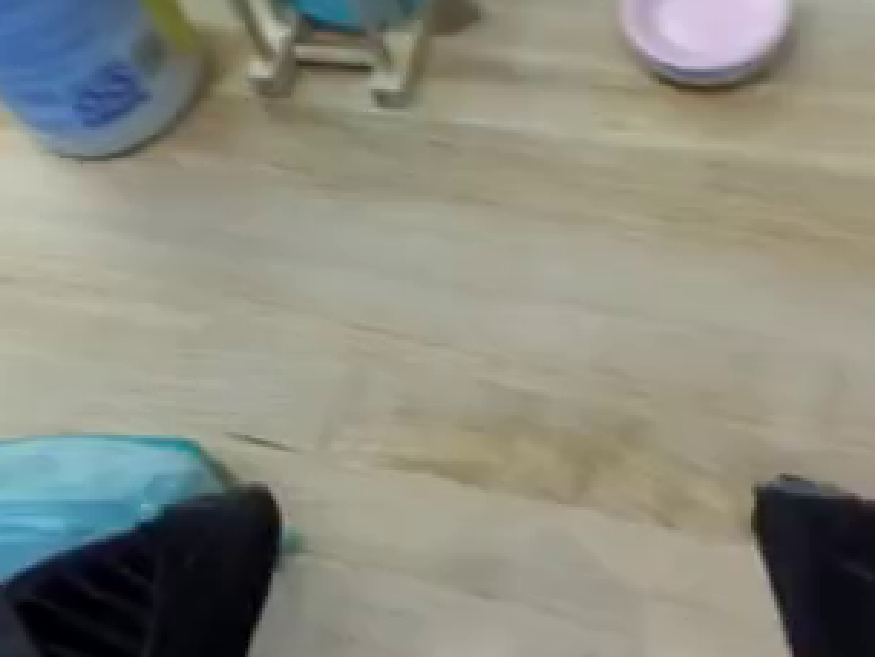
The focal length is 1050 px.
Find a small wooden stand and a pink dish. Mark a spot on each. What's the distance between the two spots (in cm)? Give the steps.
Small wooden stand: at (289, 41), depth ≈ 54.5 cm
Pink dish: at (706, 1), depth ≈ 51.1 cm
Gap across the image ≈ 21.0 cm
Depth gap = 54.5 - 51.1 = 3.4 cm
Total distance = sqrt(gap across the image^2 + depth gap^2) = sqrt(21.0^2 + 3.4^2) = 21.3 cm
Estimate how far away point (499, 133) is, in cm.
52.1
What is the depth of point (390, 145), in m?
0.529
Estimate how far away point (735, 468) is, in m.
0.437
